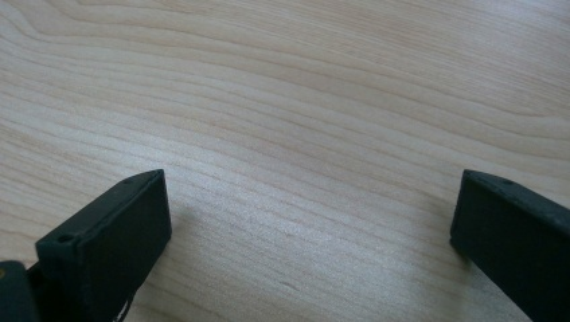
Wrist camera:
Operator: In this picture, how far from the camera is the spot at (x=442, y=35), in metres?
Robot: About 0.140 m.
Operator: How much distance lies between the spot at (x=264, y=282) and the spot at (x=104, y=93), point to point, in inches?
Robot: About 4.0 in.
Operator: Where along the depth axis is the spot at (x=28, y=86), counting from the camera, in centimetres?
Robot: About 12.6 cm.
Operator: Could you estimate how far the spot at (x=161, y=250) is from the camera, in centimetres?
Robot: About 8.8 cm.
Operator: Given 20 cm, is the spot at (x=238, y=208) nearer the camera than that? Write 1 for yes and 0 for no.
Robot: 1
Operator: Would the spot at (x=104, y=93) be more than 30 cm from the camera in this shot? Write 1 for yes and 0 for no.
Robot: 0
